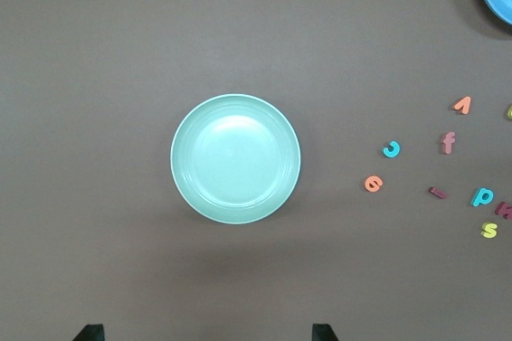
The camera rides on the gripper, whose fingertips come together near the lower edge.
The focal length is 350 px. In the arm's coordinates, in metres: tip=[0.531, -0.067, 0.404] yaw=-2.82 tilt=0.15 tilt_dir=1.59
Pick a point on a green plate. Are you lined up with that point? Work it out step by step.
Green plate: at (235, 156)
Going straight down, the gripper lands at: (236, 180)
Gap right in the image ≈ 0.000 m
Gap up in the image ≈ 0.037 m
Image right, in the arm's axes = (cos(yaw), sin(yaw)) = (cos(-2.82), sin(-2.82)) = (-0.949, -0.316)
Image up, in the arm's axes = (-sin(yaw), cos(yaw)) = (0.316, -0.949)
Move = gap right × image right + gap up × image up = 0.000 × (-0.949, -0.316) + 0.037 × (0.316, -0.949) = (0.012, -0.035) m
New position = tip + move = (0.531, -0.067) + (0.012, -0.035) = (0.543, -0.102) m
Distance to move = √(0.012² + (-0.035)²) = 0.037 m
Lined up (within 0.02 m)? 0.037 ≥ 0.02, so no
